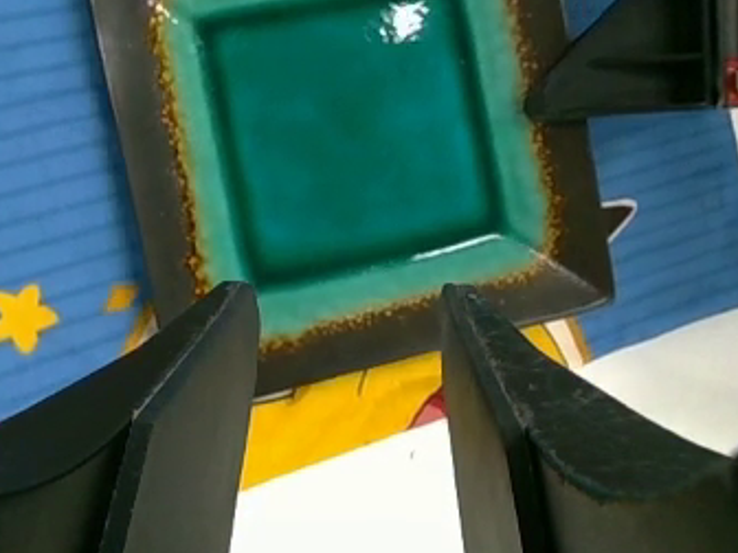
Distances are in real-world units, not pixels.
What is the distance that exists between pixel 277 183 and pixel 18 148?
109 millimetres

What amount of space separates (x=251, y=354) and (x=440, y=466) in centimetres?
31.0

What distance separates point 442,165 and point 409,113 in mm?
29

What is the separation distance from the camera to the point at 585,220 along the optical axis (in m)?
0.402

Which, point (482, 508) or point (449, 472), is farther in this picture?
point (449, 472)

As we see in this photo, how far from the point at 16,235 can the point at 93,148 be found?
4.7 cm

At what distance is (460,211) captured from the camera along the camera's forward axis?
1.313 feet

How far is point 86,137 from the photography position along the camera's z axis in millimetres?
357

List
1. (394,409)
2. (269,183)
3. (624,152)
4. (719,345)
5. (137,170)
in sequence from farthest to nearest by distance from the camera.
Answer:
(719,345) > (624,152) > (394,409) > (269,183) > (137,170)

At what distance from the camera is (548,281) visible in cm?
40.3

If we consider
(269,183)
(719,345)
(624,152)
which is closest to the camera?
(269,183)

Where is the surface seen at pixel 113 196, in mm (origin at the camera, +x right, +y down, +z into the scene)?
(-108, -34, 364)

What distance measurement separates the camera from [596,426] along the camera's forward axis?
0.084 m

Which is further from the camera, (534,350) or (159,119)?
(159,119)

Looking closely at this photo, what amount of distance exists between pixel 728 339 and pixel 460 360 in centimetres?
45.5

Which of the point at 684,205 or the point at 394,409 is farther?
the point at 684,205

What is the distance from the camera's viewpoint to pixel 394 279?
39.6 cm

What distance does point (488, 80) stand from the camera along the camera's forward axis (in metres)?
0.394

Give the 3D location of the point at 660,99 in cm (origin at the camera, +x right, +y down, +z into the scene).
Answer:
(13.1, -8.0, 38.1)

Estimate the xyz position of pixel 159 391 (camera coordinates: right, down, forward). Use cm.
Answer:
(-2.3, 1.3, 9.6)

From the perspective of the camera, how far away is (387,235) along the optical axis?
0.397m

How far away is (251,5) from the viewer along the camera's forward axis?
0.370 metres

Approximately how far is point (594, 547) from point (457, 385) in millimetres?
68
